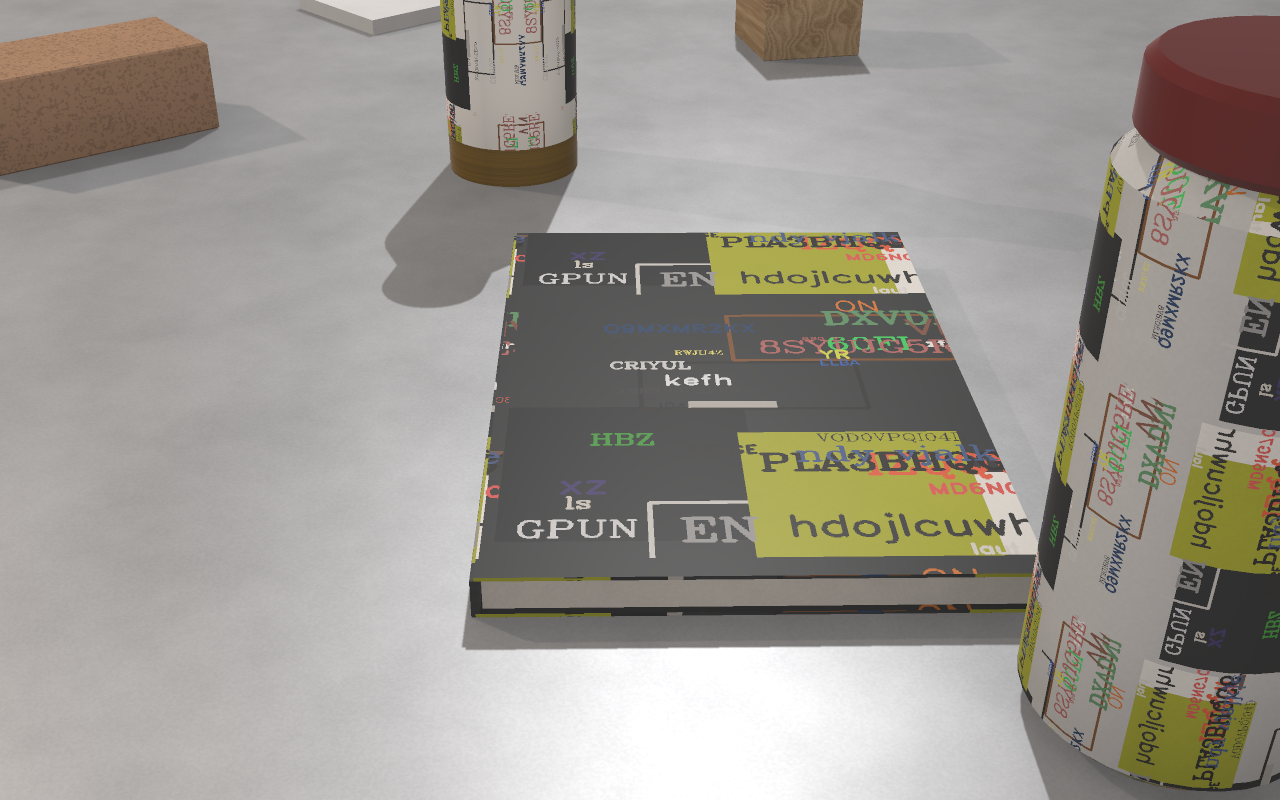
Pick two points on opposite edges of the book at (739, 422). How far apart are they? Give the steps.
True size ≈ 13.2 cm
Edges: (489, 425), (982, 421)
Size in the image = √((982 − 489)² + (425 − 421)²) = 493 px
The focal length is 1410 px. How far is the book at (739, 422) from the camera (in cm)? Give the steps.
Distance = focal length × true size / size in the image = 1410 × 13.2 / 493 = 37.8 cm
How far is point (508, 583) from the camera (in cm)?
32.2
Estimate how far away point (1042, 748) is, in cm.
28.9
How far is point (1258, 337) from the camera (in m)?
0.225
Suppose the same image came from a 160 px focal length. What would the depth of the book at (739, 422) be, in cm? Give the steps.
Distance = focal length × true size / size in the image = 160 × 13.2 / 493 = 4.3 cm
